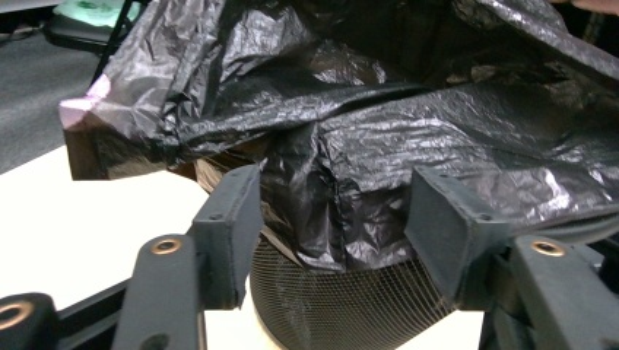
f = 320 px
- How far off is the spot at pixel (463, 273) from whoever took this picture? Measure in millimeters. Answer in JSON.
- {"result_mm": 71}
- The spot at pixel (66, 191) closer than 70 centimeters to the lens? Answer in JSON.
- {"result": true}
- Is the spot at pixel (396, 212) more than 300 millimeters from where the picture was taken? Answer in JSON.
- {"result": false}
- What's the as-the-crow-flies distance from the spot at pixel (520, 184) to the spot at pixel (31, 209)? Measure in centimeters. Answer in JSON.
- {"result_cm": 49.6}
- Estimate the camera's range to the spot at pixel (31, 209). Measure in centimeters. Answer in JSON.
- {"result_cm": 38.3}
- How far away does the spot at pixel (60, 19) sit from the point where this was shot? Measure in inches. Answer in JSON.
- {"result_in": 45.3}
